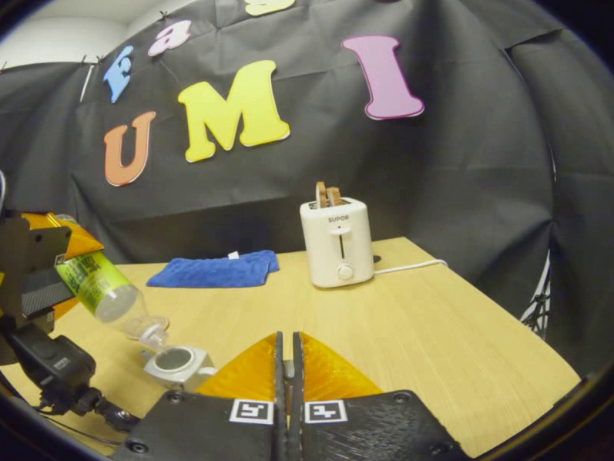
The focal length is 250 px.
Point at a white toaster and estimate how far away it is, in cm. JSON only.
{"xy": [335, 224], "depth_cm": 44.7}
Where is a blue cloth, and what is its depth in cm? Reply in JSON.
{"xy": [208, 272], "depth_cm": 64.8}
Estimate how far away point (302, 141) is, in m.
0.666
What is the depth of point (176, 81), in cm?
75.0
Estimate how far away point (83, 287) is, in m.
0.177
